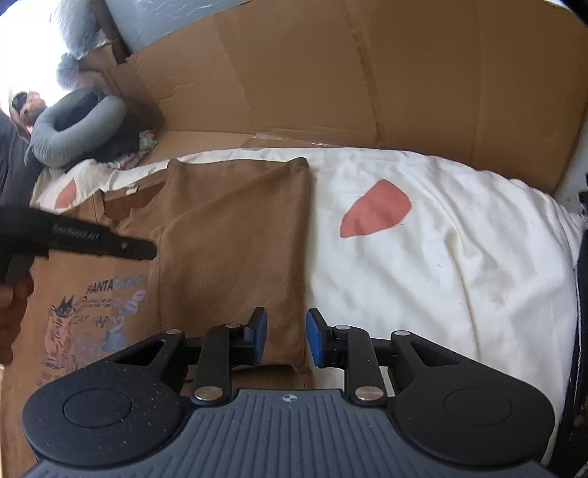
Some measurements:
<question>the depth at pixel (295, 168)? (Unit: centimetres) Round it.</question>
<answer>~30 centimetres.</answer>
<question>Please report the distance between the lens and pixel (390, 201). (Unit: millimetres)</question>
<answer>~238 millimetres.</answer>
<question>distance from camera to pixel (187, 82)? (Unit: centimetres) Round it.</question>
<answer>~39 centimetres.</answer>
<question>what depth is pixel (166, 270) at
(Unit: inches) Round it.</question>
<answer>~10 inches.</answer>
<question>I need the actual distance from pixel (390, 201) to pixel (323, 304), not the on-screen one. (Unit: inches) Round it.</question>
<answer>~4 inches.</answer>
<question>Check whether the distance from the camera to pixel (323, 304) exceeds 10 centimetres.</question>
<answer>Yes.</answer>
